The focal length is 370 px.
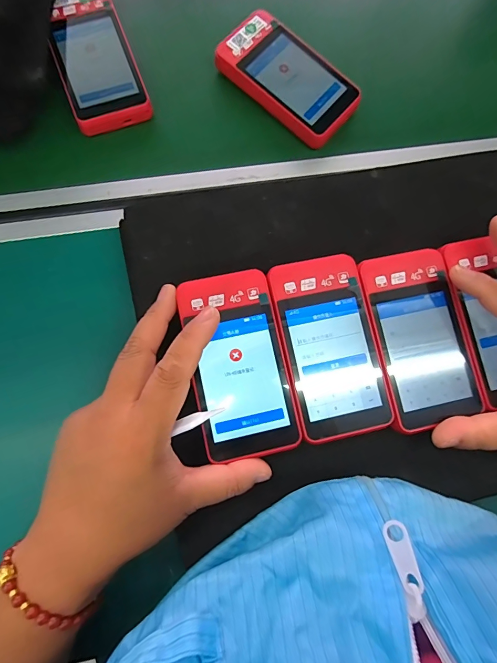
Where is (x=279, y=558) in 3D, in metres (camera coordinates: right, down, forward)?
(0.014, 0.102, 0.167)

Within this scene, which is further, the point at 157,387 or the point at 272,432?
the point at 272,432

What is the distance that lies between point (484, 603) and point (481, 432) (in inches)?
4.12

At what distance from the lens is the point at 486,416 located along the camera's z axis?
0.237m

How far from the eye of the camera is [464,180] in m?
0.291

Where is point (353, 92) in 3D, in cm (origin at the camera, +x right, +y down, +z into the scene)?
(9.0, -20.4, 31.7)

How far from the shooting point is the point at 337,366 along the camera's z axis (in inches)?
9.69

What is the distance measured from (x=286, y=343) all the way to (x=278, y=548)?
0.390ft

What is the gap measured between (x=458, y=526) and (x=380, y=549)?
58 millimetres

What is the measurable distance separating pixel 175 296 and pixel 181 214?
72 millimetres

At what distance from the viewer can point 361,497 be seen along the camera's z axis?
0.638 feet

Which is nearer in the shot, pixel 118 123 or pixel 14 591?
pixel 14 591

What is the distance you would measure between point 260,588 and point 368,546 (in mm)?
51

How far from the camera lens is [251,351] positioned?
0.797 feet

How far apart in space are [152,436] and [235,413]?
60mm

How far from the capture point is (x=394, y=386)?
24.6 centimetres

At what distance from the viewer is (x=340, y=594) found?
6.19 inches

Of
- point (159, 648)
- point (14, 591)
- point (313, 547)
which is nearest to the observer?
point (159, 648)

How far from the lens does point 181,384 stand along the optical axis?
19.9cm

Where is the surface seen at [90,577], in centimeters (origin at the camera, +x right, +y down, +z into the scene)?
(-8.3, 13.0, 19.6)

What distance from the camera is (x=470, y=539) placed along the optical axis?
7.40 inches

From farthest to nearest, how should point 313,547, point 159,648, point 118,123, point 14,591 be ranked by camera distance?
1. point 118,123
2. point 14,591
3. point 313,547
4. point 159,648

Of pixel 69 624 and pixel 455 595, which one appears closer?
pixel 455 595
